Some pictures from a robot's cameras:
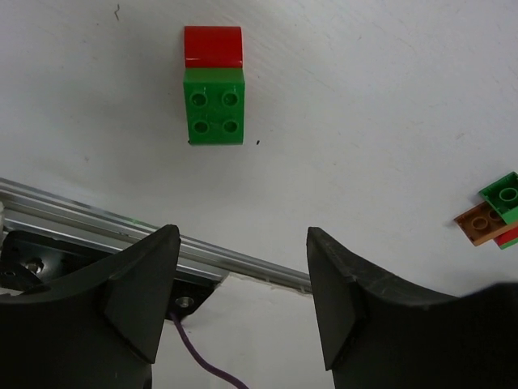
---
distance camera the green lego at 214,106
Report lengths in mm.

167

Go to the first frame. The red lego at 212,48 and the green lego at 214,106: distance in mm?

32

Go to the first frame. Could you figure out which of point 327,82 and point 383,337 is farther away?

point 327,82

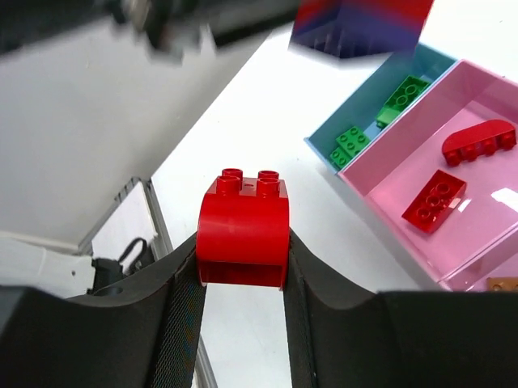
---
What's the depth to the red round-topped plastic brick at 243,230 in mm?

113

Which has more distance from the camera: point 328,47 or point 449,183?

point 449,183

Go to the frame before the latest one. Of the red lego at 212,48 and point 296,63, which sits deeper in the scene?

point 296,63

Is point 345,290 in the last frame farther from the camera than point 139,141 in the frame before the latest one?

nope

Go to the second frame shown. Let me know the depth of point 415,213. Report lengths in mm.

338

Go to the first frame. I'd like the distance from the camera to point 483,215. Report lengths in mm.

301

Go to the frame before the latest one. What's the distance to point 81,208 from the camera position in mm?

262

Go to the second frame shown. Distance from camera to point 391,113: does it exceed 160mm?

yep

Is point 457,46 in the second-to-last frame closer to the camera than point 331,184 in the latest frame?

yep

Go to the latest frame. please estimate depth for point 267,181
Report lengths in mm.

132

